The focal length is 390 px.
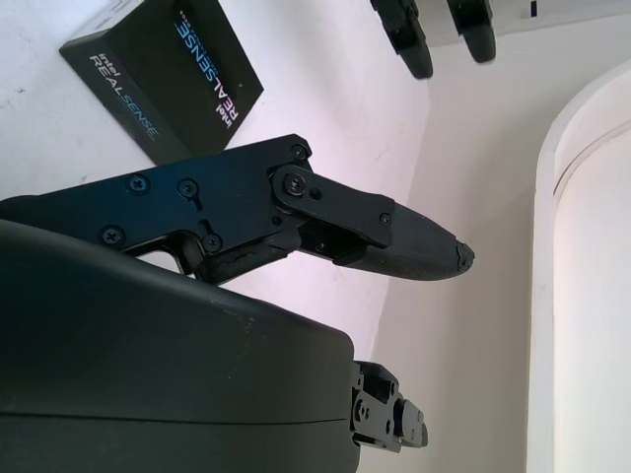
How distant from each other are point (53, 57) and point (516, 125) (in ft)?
2.804

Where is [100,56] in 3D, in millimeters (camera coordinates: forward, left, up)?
(203, 118, 96)

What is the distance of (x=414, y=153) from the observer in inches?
33.79

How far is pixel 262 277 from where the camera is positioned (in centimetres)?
39.8

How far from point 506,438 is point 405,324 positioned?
22.9cm

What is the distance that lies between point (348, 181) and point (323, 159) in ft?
0.277

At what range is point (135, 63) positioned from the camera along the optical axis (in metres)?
0.209

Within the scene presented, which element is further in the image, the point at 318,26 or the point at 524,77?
the point at 524,77

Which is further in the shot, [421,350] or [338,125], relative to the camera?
[421,350]

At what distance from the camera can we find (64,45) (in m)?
0.208

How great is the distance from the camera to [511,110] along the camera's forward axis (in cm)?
86.0

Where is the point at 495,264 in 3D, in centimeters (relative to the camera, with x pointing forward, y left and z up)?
(69.9, -31.1, -4.9)

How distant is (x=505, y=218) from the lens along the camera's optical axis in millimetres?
737

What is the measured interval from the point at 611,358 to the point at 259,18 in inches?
25.49

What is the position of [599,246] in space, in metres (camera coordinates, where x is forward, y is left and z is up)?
(0.649, -0.467, -0.015)

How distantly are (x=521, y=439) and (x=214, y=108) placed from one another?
1.971 ft

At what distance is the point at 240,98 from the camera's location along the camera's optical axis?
11.36 inches

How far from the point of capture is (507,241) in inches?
28.05

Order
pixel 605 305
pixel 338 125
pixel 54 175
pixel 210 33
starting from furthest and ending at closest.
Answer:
pixel 605 305 → pixel 338 125 → pixel 210 33 → pixel 54 175

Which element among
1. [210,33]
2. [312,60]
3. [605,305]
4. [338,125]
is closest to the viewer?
[210,33]

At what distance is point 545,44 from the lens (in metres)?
0.921

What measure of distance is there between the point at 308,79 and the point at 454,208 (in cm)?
46.4

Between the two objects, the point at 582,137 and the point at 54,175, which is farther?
the point at 582,137
